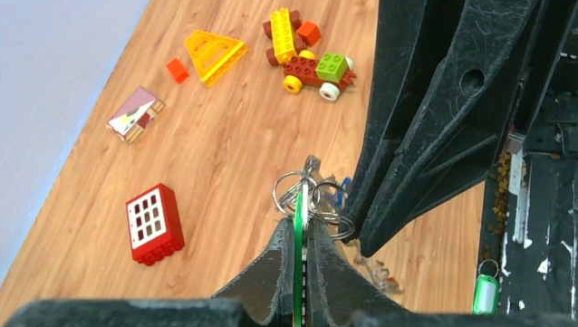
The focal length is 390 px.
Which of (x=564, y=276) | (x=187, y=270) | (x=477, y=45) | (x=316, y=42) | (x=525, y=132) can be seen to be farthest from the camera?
(x=316, y=42)

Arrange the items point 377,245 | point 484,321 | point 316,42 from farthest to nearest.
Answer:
point 316,42
point 377,245
point 484,321

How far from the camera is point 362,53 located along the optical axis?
581 mm

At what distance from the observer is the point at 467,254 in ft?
1.306

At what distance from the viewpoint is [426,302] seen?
391 millimetres

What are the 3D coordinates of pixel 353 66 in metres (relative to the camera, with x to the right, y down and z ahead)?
(0.094, -0.139, 0.567)

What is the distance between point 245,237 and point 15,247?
17.49 inches

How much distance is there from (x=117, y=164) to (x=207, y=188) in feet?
0.667

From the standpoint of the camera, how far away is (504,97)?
0.491 feet

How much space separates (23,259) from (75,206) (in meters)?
0.119

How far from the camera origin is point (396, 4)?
0.495ft

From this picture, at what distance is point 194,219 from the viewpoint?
1.827 feet

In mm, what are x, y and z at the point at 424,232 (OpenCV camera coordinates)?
(151, 77, 426)

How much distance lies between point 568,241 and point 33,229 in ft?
2.550

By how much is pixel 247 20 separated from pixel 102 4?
1.000 feet

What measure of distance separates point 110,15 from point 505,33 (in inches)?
33.37

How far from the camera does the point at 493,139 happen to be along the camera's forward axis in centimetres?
16.6

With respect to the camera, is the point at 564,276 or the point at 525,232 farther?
the point at 525,232

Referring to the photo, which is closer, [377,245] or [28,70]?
[377,245]

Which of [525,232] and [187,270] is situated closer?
[525,232]

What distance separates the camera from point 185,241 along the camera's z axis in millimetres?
545

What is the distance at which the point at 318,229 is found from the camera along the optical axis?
0.129m

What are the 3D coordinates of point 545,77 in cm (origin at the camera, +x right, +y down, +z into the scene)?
(10.8, -3.6, 16.1)
